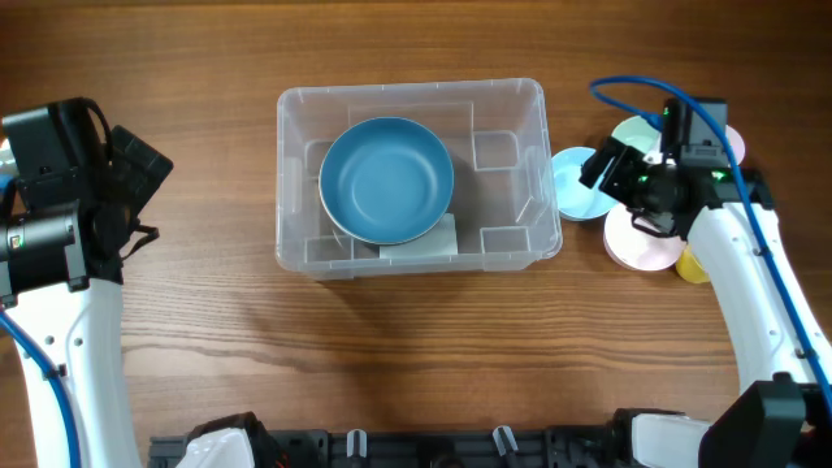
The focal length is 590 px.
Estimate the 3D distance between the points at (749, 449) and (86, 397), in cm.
45.6
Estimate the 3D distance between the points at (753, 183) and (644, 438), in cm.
29.8
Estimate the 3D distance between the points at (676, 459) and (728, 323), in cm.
16.6
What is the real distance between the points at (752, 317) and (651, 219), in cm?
28.9
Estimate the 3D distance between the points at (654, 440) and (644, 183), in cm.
28.3
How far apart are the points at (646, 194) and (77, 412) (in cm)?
58.9
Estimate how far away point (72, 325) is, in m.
0.40
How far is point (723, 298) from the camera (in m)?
0.51
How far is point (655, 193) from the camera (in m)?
0.66
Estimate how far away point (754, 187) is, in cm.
54.8
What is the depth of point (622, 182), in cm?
72.9
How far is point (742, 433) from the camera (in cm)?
42.7
